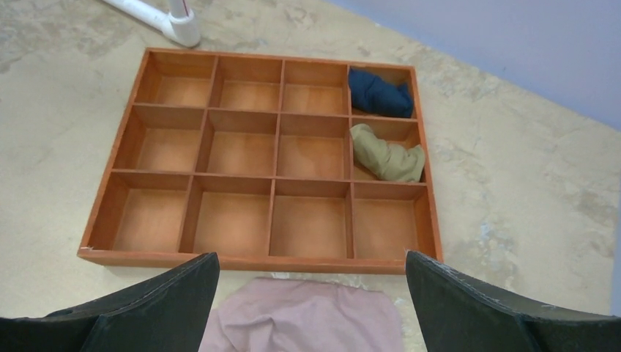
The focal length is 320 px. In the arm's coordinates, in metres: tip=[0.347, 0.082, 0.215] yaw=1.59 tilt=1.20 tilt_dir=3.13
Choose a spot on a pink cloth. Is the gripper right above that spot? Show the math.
Pink cloth: pixel (290, 315)
Going straight down, the gripper lands at: (298, 300)
Gap right in the image ≈ -0.007 m
Gap up in the image ≈ -0.014 m
Image right, in the arm's axes = (cos(yaw), sin(yaw)) = (cos(1.59), sin(1.59)) = (-0.019, 1.000)
Image up, in the arm's axes = (-sin(yaw), cos(yaw)) = (-1.000, -0.019)
Move = gap right × image right + gap up × image up = -0.007 × (-0.019, 1.000) + (-0.014) × (-1.000, -0.019) = (0.014, -0.007) m
Goal = tip + move = (0.347, 0.082) + (0.014, -0.007) = (0.361, 0.075) m
Length of the move = √(0.014² + (-0.007)²) = 0.016 m
Lined up (within 0.02 m)? 0.016 < 0.02, so yes
